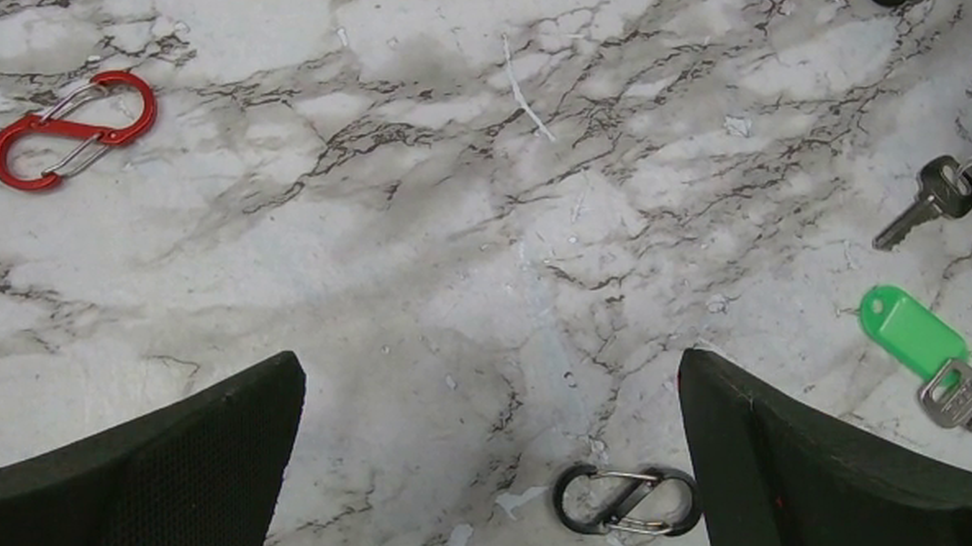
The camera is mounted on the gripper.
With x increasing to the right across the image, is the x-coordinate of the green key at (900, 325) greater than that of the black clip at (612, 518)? yes
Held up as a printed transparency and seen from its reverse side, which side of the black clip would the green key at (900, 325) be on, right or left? left
